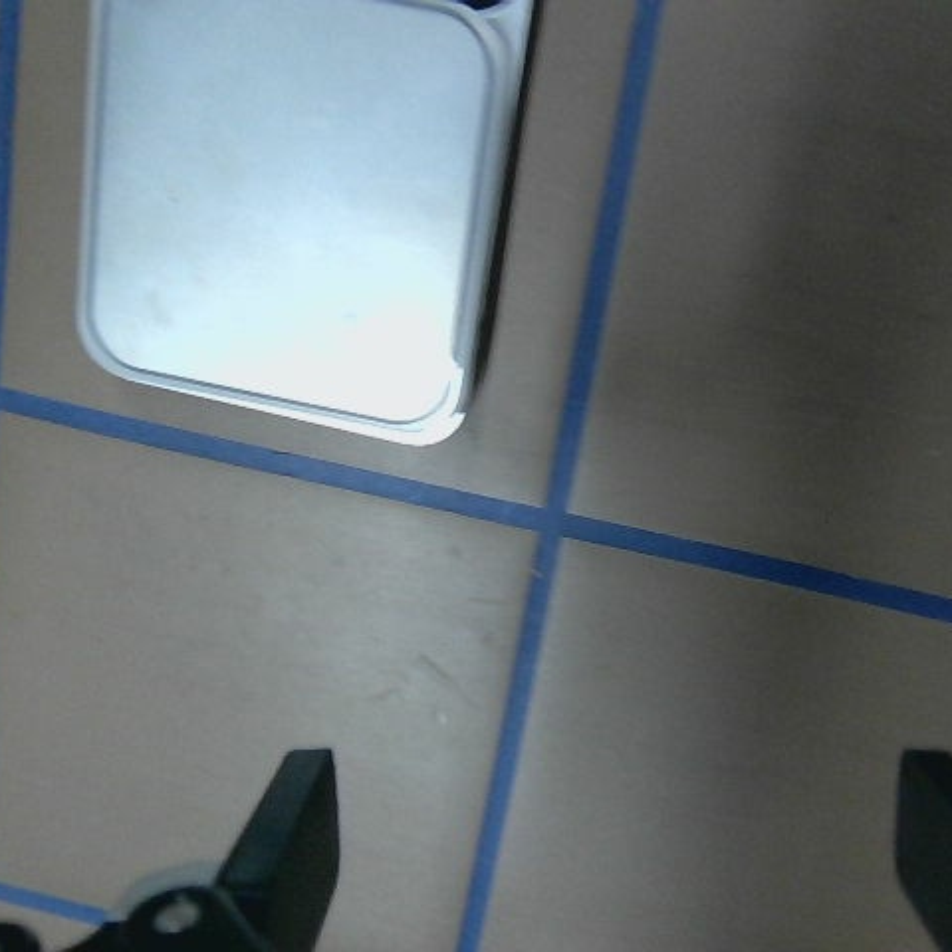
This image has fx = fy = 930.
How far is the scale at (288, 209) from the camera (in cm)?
36.0
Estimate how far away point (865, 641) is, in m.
0.39
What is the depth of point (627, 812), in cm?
41.5
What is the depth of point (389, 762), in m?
0.42
